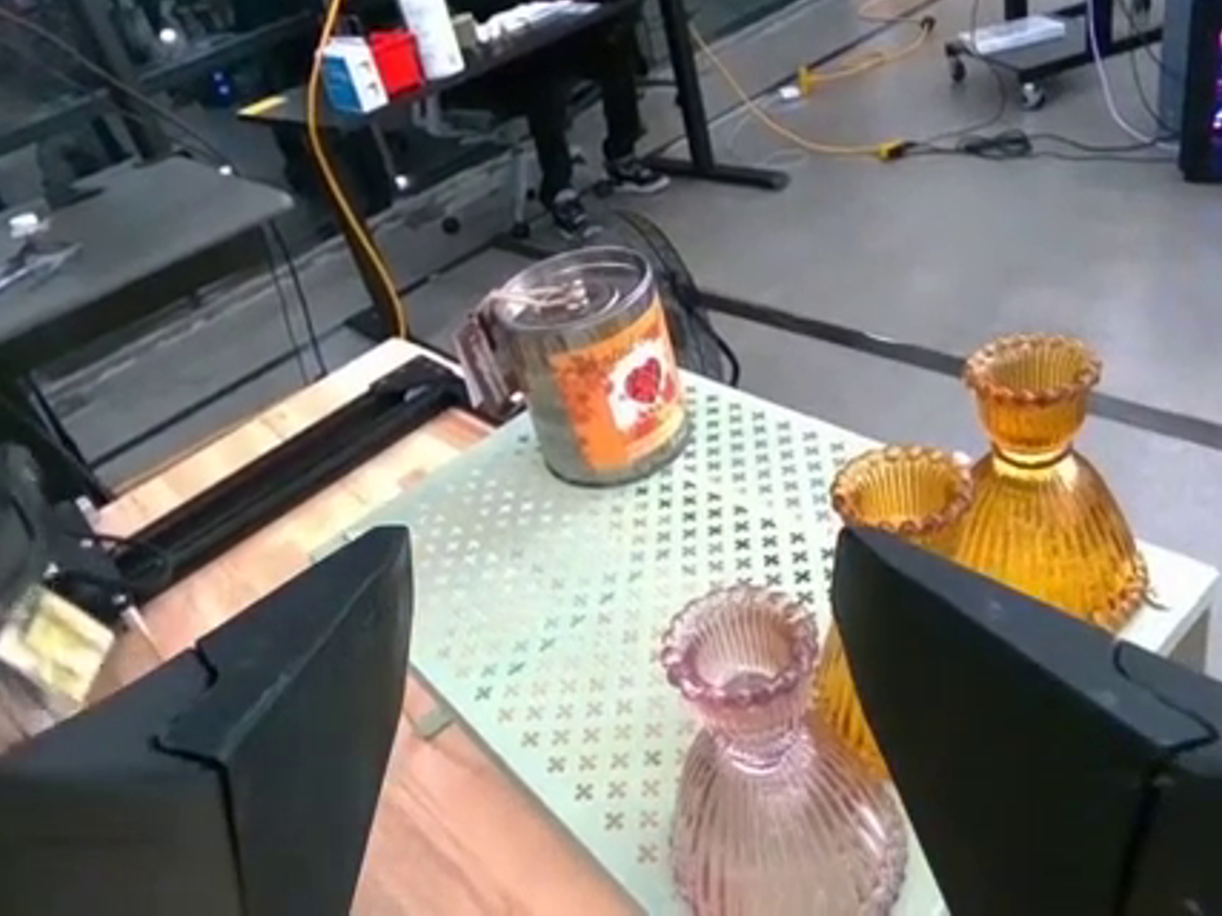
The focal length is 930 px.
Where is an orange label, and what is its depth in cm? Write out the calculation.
Pixel: (613, 373)
Edges: (568, 408), (676, 371)
Apparent span = √((676 − 568)² + (408 − 371)²) = 114 px
True span ≈ 5.5 cm
Depth = focal length × true span ÷ apparent span = 930 × 5.5 ÷ 114 = 44.9 cm
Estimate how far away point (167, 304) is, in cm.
100.2
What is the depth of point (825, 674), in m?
0.30
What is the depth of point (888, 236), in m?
2.64
